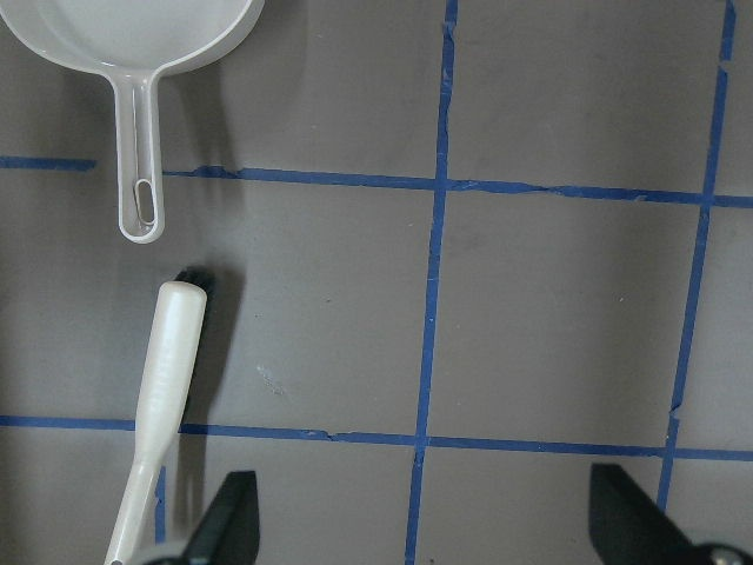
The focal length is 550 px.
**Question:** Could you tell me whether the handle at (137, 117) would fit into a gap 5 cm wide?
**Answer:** Yes

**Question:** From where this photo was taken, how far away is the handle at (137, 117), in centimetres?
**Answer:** 40.7 cm

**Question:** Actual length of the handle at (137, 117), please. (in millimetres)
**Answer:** 126 mm

